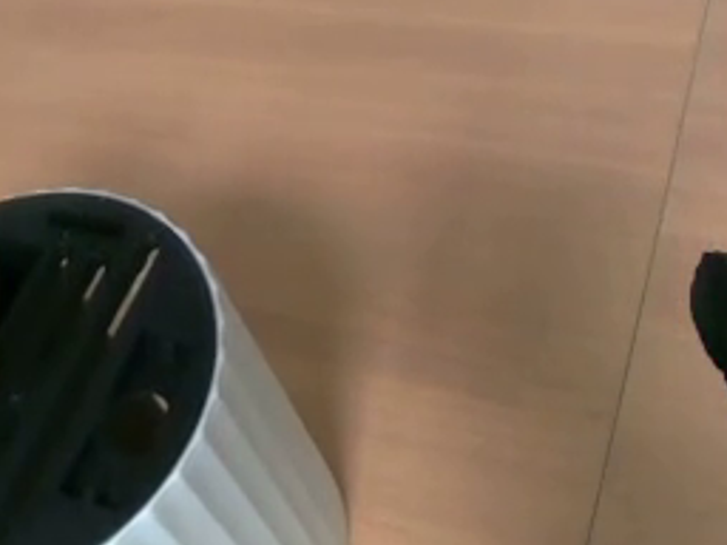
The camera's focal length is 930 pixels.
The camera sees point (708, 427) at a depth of 45.0 cm.
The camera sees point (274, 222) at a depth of 56.5 cm.
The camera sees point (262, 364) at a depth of 31.9 cm.
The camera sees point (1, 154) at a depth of 64.4 cm.
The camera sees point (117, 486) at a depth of 25.2 cm.
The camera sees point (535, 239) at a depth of 53.1 cm.
